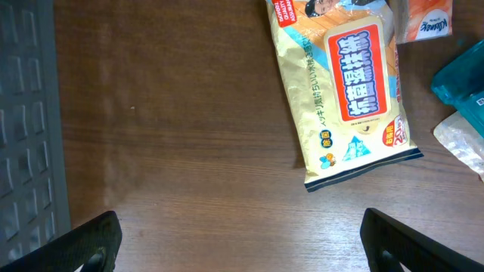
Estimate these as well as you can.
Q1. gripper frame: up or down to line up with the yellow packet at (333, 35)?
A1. up

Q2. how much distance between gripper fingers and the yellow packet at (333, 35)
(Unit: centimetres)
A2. roughly 20.8 cm

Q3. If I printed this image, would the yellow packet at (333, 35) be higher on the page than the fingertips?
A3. yes

